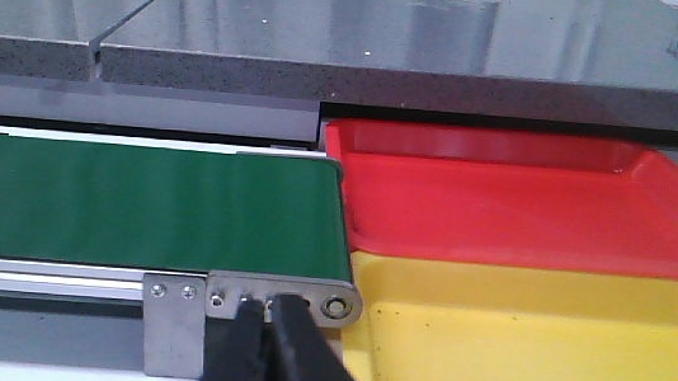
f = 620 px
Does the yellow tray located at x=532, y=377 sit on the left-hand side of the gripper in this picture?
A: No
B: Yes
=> A
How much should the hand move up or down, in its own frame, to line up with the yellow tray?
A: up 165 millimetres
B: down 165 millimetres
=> B
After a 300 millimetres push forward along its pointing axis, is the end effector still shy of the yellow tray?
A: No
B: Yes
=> A
